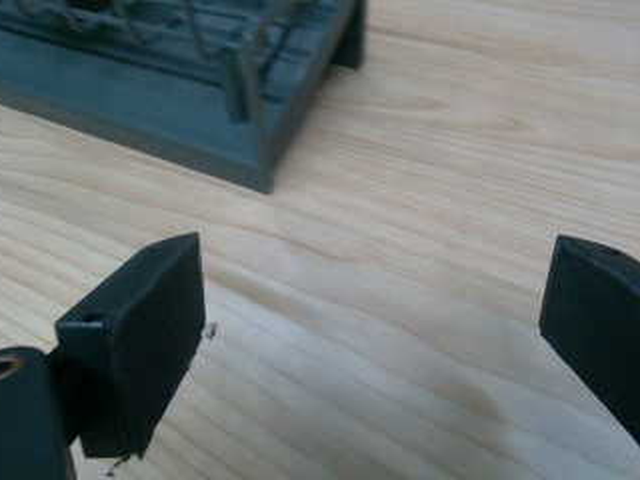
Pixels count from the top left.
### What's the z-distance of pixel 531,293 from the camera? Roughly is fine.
Around 5in.

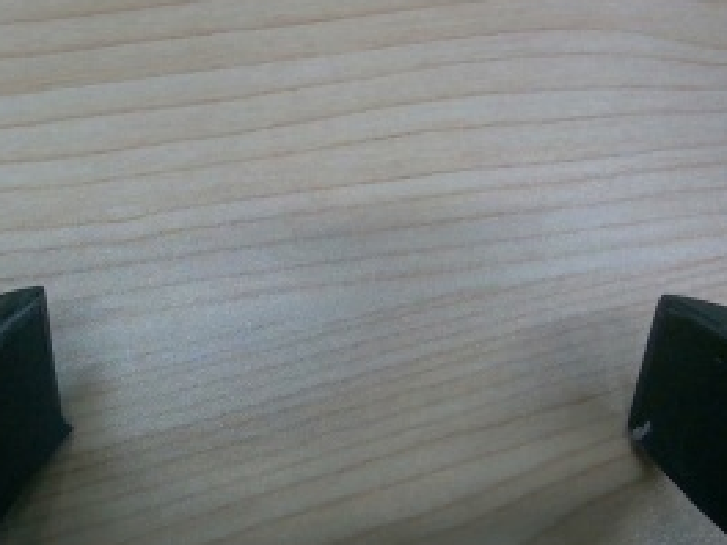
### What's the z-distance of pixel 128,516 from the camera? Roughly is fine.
Around 4in.

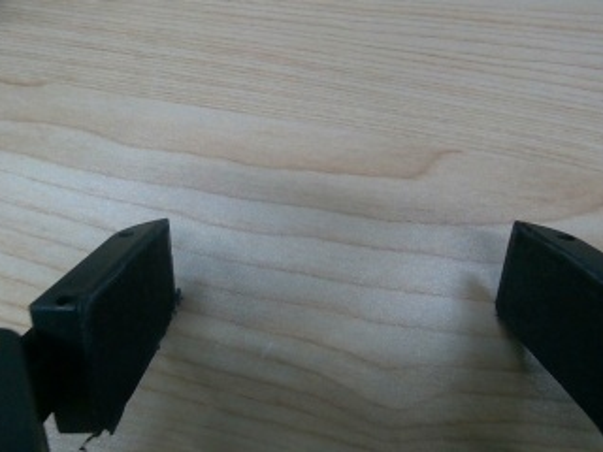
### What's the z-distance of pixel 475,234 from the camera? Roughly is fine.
Around 4in.

